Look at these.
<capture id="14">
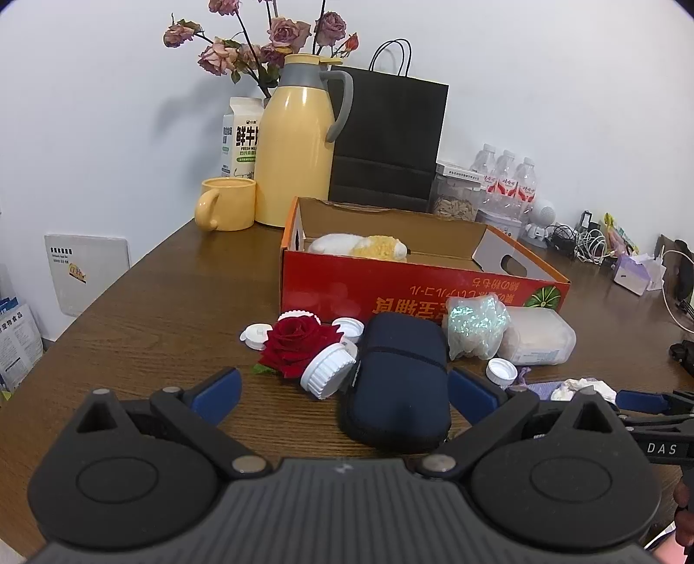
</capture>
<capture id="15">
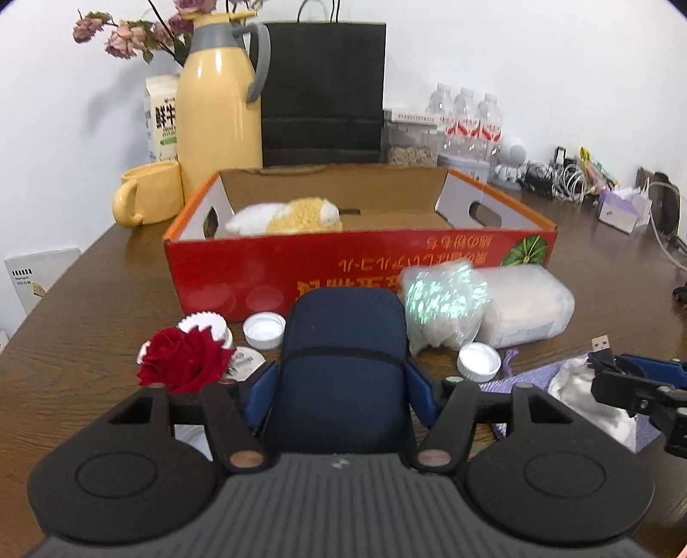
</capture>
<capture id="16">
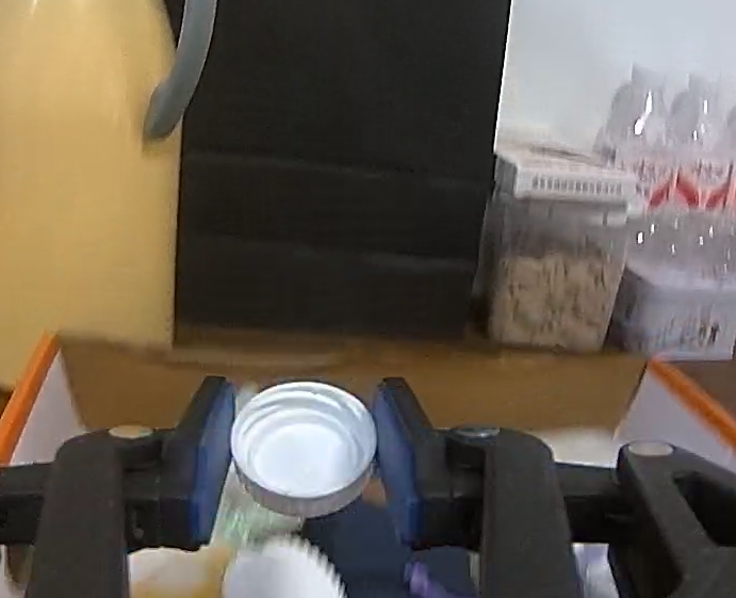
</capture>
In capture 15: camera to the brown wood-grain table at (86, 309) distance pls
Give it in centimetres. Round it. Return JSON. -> {"result_cm": 23}
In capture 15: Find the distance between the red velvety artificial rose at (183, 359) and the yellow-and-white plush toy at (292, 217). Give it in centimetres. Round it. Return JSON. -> {"result_cm": 15}
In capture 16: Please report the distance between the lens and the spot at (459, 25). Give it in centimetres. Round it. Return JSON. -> {"result_cm": 54}
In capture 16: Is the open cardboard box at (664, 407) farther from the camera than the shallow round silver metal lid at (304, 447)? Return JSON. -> {"result": true}
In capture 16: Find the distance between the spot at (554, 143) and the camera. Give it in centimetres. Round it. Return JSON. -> {"result_cm": 66}
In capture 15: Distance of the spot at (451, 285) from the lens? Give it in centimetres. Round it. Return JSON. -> {"result_cm": 19}
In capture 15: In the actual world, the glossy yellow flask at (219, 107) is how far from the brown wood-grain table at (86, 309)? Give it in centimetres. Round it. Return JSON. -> {"result_cm": 32}
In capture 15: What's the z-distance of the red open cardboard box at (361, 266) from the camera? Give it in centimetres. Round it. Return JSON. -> {"result_cm": 22}
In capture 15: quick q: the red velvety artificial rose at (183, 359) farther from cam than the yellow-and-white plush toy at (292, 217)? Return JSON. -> {"result": false}
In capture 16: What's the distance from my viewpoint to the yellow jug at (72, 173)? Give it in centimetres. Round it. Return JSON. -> {"result_cm": 41}
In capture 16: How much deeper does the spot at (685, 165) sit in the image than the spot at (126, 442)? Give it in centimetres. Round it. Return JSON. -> {"result_cm": 57}
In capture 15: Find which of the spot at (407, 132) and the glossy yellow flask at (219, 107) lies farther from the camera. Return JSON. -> {"result": "spot at (407, 132)"}
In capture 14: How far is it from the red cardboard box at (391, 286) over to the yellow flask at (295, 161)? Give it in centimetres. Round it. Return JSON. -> {"result_cm": 32}
